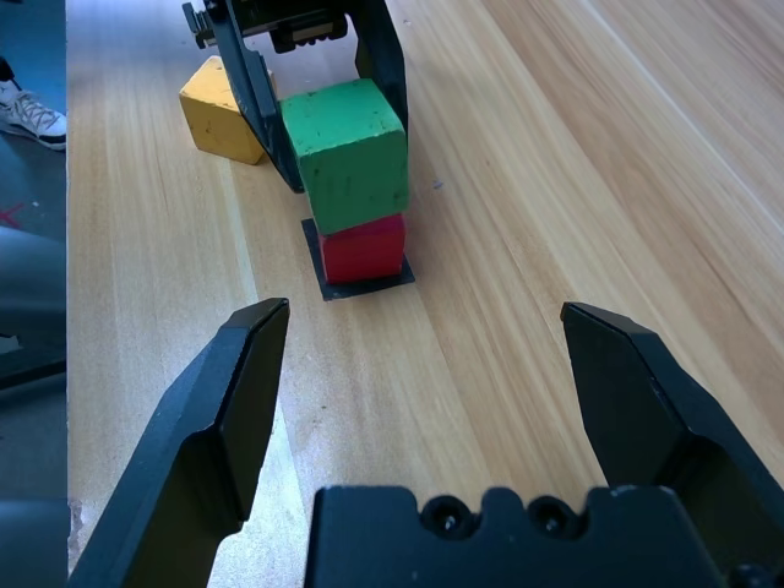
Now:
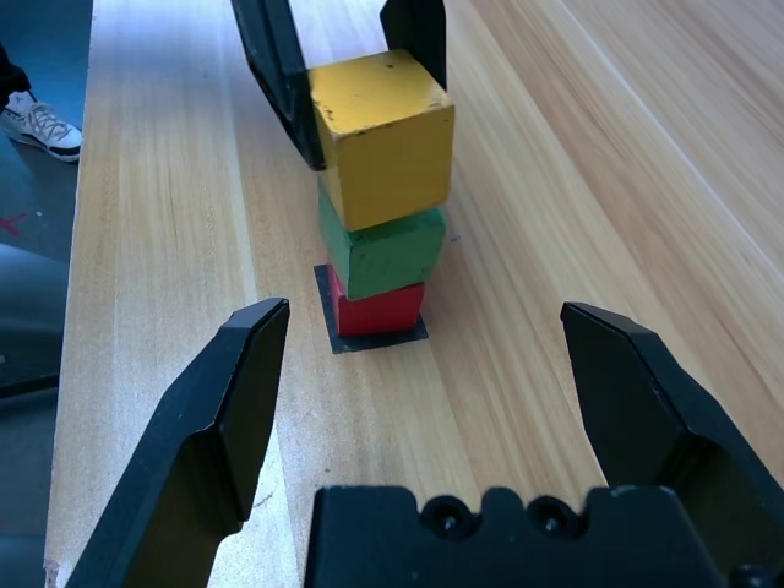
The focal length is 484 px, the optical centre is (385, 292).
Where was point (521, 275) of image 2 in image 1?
[503, 216]
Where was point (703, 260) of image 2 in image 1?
[683, 192]
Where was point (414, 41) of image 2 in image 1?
moved
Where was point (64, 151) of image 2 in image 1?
[53, 139]
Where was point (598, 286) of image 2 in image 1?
[579, 222]
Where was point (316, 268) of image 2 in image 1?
[303, 222]
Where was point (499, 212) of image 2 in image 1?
[480, 158]
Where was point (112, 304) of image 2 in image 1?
[109, 267]
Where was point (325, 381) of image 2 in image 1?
[317, 326]
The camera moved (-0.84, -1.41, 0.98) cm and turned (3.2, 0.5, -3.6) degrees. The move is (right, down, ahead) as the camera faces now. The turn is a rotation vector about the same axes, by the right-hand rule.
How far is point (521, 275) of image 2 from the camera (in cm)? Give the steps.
In image 1: (503, 216)
Lens distortion: small
Corrected for the turn = (503, 216) rotated by (-3.2, -0.5, 3.6) degrees = (501, 251)
Parallax in y = 251 - 275 = -24 px
Pixels from centre = 251 - 292 = -41 px
Depth = (focal length × move down - pixels from centre × move ahead) / parallax = (484 × (-1.41) - (-41) × 0.98) / (-24) = (-682.44 - (-40.18)) / (-24) = -642.26 / (-24) = 26.8 cm
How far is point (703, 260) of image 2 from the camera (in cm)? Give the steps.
In image 1: (683, 192)
Lens distortion: small
Corrected for the turn = (683, 192) rotated by (-3.2, -0.5, 3.6) degrees = (679, 239)
Parallax in x = 679 - 703 = -24 px
Pixels from centre = 679 - 385 = 294 px
Depth = (focal length × move right - pixels from centre × move ahead) / parallax = (484 × (-0.84) - 294 × 0.98) / (-24) = (-406.56 - 288.12) / (-24) = -694.68 / (-24) = 28.9 cm
